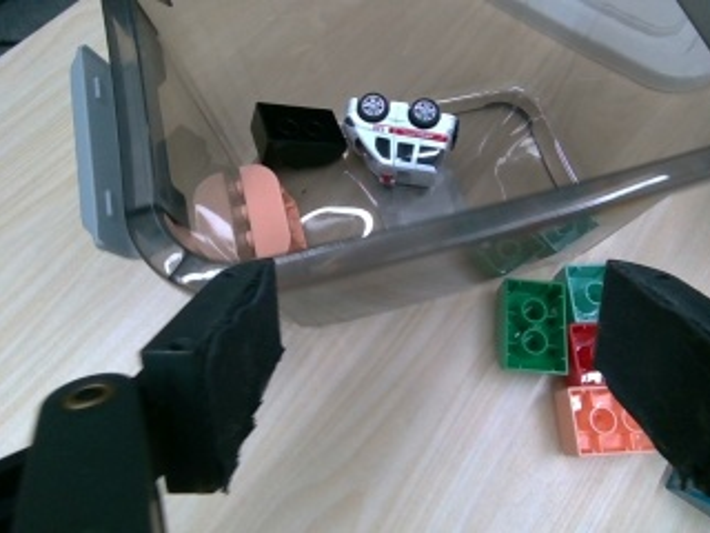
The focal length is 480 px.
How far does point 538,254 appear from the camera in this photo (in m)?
0.24

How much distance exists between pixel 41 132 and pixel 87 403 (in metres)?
0.32

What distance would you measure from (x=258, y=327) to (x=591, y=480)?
220mm

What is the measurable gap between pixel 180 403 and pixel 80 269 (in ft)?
0.84

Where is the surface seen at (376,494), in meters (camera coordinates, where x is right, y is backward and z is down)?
(0.011, -0.237, 0.112)

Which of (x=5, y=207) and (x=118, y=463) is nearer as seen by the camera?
(x=118, y=463)

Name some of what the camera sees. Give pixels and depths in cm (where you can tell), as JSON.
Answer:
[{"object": "clear bin", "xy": [546, 205]}, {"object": "orange brick", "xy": [265, 218], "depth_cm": 25.4}, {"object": "loose green brick", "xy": [531, 323], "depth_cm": 24.0}]

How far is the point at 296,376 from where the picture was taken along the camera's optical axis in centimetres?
25.9

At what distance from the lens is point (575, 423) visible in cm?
22.1

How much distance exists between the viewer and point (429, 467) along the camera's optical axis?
0.785ft

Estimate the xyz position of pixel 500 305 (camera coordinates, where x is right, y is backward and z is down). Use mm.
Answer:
(78, -252, 21)

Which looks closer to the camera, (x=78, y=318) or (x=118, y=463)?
(x=118, y=463)

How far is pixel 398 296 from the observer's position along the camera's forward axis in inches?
9.32

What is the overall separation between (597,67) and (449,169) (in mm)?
139

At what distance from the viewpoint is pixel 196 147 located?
0.21 meters

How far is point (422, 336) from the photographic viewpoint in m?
0.26

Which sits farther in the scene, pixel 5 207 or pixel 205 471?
pixel 5 207

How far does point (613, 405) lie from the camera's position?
22.3cm
